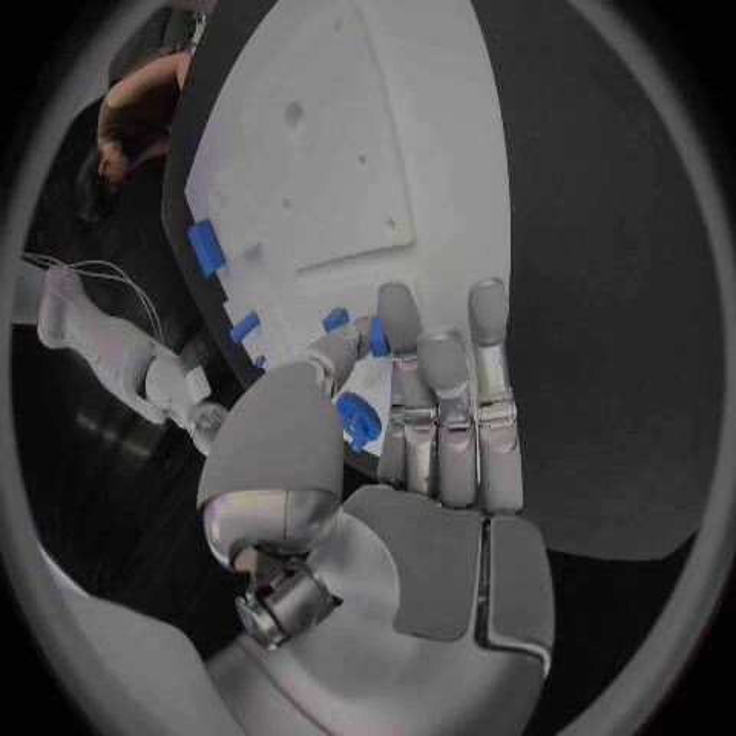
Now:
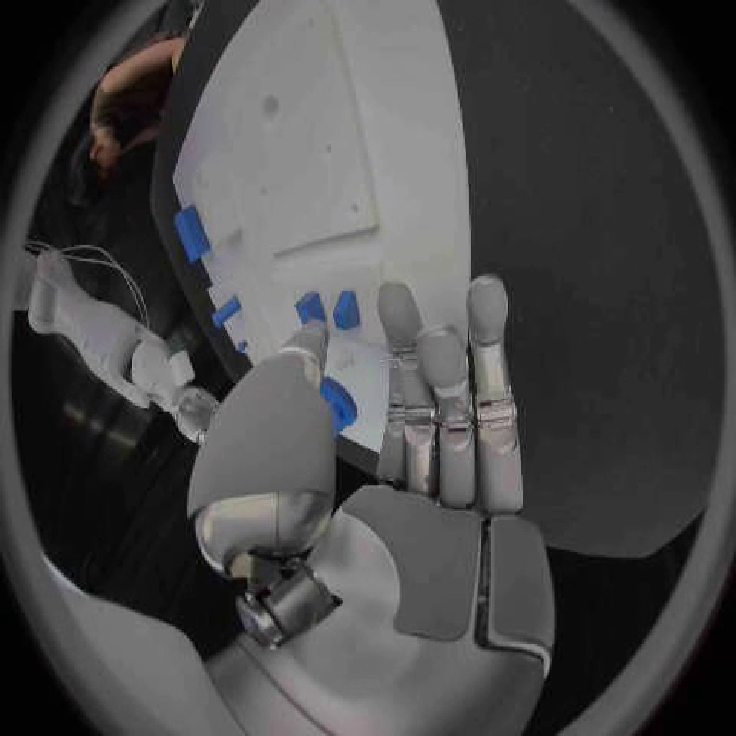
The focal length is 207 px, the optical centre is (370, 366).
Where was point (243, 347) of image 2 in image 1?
[260, 362]
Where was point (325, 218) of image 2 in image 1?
[357, 232]
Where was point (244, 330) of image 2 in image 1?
[263, 346]
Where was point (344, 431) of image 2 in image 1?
[367, 446]
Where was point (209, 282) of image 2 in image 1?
[225, 297]
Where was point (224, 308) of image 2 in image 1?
[242, 324]
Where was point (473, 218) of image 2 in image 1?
[511, 233]
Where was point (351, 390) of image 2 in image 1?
[377, 406]
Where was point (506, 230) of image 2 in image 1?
[544, 246]
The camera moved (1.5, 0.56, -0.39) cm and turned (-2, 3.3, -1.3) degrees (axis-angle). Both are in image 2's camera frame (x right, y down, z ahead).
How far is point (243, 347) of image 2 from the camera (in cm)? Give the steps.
Match in image 1: (260, 362)
Lens distortion: too large to triangulate
Estimated depth ≈ 27.9 cm
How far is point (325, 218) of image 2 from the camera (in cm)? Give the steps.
Match in image 1: (357, 232)
Lens distortion: too large to triangulate
Estimated depth ≈ 11.4 cm
